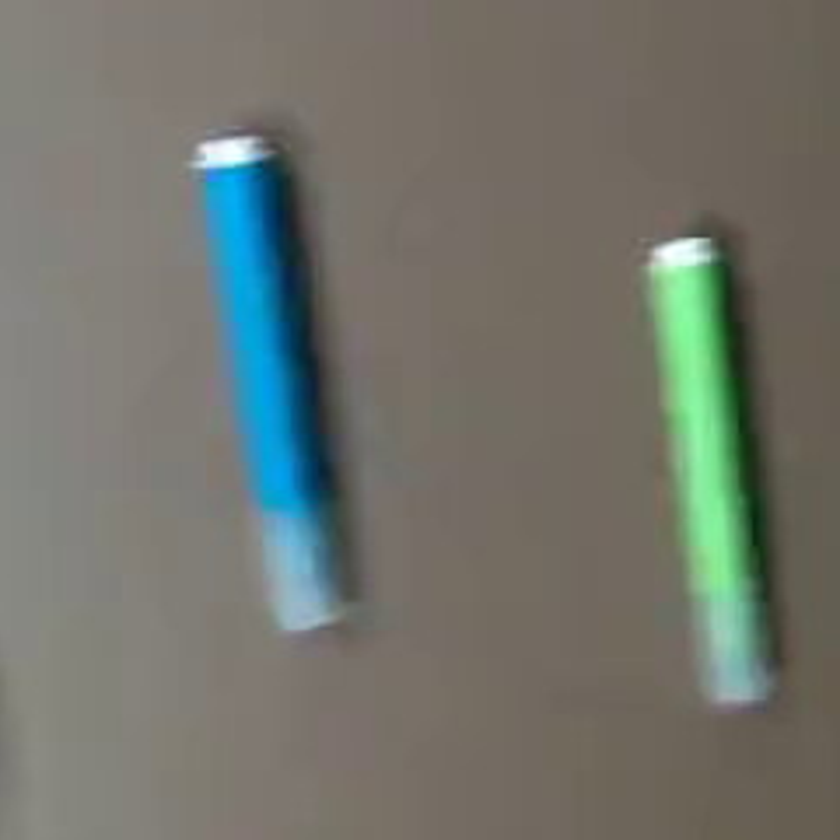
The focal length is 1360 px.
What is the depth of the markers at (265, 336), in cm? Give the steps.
True span ≈ 13.9 cm
Edges: (235, 133), (309, 628)
Span in the image = √((309 - 235)² + (628 - 133)²) = 501 px
Depth = focal length · true span / span in the image = 1360 · 13.9 / 501 = 37.7 cm
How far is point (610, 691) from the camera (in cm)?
39.9
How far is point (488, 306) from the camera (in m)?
0.38
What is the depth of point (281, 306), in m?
0.37
